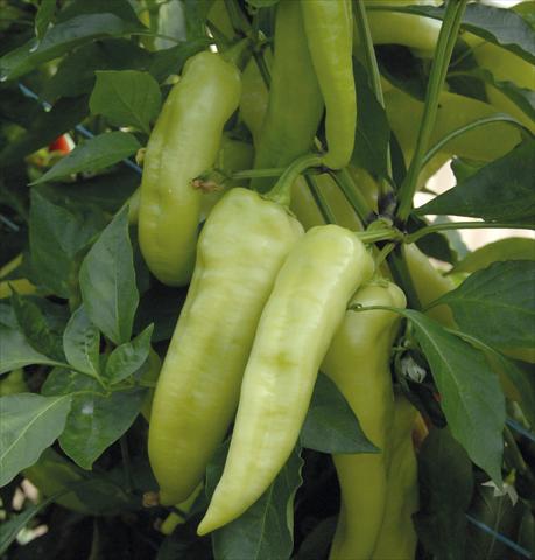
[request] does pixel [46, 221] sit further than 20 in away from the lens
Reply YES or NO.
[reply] YES.
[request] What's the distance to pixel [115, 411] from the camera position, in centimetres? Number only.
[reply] 73.6
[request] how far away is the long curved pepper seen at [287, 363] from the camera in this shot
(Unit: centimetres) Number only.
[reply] 65.8
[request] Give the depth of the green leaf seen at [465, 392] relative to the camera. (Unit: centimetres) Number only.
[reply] 69.9
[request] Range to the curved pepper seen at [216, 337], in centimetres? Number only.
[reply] 69.6
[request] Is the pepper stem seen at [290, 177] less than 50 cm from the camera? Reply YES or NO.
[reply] NO.
